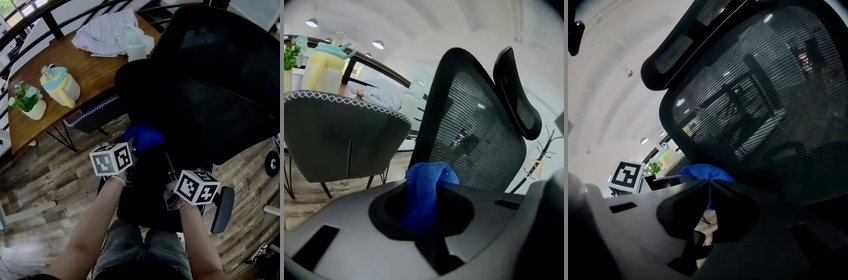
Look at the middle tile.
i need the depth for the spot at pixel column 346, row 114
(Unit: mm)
It's about 95 millimeters away.

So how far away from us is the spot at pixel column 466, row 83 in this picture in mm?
126 millimeters.

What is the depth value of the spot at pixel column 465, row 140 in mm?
Roughly 152 millimeters.

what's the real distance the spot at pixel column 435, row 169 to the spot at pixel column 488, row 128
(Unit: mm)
I get 158 millimeters.

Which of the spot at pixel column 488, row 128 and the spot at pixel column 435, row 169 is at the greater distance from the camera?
The spot at pixel column 488, row 128 is farther.

